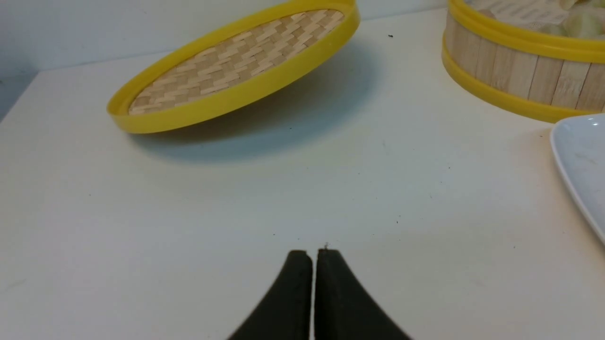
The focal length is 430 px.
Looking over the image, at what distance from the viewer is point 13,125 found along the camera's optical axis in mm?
433

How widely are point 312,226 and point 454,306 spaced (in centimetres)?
10.3

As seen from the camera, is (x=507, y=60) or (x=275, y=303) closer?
(x=275, y=303)

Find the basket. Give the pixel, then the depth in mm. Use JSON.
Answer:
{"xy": [511, 80], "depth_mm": 357}

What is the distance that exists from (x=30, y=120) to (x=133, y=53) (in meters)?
0.14

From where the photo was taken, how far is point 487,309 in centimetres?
23.8

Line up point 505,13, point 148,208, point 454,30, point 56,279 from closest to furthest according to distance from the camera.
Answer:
point 56,279
point 148,208
point 454,30
point 505,13

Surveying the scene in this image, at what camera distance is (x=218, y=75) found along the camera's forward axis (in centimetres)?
43.2

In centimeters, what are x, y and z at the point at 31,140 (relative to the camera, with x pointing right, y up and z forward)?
(-26.1, 3.3, 40.9)

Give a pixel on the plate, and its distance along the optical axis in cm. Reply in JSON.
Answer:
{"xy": [581, 165], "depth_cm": 31.0}

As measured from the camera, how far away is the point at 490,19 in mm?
355

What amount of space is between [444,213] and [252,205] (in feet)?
0.45

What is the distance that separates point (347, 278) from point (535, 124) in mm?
324

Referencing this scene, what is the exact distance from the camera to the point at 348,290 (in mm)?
91

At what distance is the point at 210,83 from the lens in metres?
0.41

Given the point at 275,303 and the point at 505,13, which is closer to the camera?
the point at 275,303

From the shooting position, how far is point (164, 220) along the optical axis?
313mm

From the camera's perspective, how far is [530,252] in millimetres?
263

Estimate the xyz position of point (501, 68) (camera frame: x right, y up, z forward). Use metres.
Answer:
(0.164, 0.089, 0.358)
